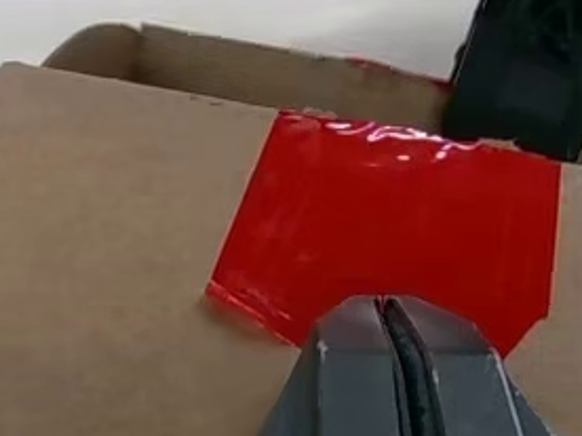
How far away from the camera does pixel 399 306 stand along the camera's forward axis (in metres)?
0.09

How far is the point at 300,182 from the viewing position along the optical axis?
0.12 meters

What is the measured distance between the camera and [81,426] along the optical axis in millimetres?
95

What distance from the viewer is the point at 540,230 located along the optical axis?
10.7cm

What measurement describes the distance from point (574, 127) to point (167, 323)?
9.6cm

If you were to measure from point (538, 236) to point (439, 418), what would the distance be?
49 millimetres

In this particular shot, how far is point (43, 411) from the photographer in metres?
0.10

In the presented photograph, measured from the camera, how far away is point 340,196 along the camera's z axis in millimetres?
114

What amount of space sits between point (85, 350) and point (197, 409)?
1.7 centimetres

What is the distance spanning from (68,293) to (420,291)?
4.7cm

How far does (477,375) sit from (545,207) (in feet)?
0.15

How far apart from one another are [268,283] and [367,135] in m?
0.03

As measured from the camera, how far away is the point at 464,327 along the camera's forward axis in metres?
0.08

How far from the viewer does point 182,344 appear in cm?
10.3

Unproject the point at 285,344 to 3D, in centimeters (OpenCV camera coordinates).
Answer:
(-0.1, 1.6, 10.3)

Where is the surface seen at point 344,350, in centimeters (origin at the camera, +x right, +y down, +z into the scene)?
(0.5, 1.2, 7.5)

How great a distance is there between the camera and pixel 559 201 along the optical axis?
0.12m

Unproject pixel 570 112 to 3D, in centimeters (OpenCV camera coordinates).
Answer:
(5.5, -2.1, 16.2)
